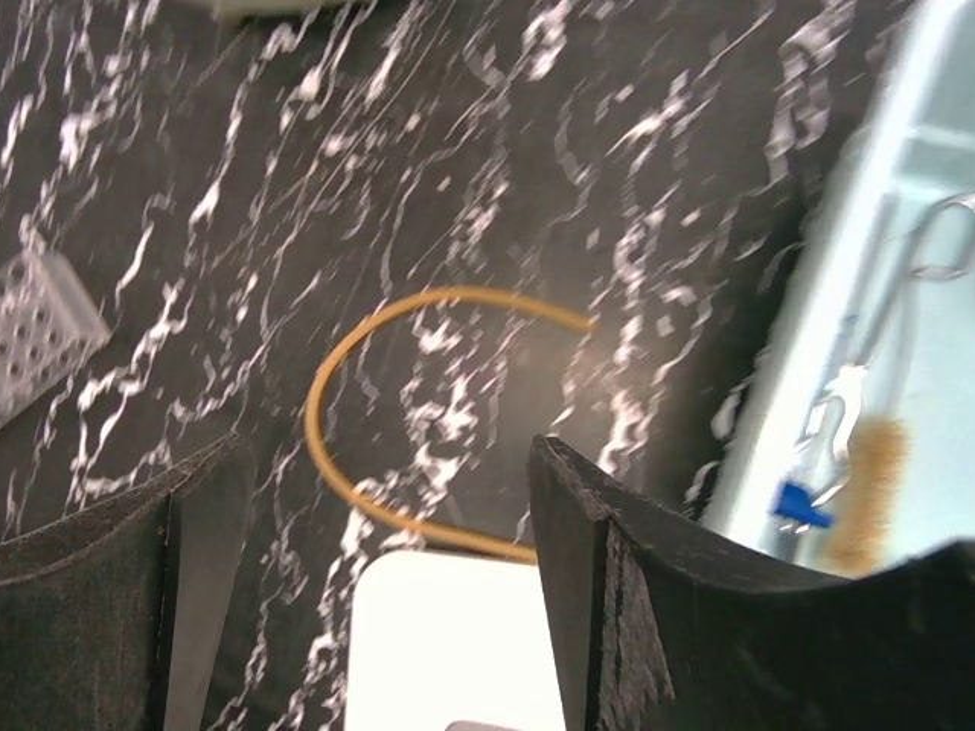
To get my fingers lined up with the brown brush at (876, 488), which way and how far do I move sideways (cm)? Probably 26.2cm to the right.
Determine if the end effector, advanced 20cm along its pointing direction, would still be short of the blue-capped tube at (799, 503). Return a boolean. False
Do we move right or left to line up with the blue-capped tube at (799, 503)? That's right.
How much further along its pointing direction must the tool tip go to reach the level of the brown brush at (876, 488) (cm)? 9.8cm more.
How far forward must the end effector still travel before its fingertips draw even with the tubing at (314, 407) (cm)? 18.1cm in the pointing direction.
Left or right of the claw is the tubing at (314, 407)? Left, I think.
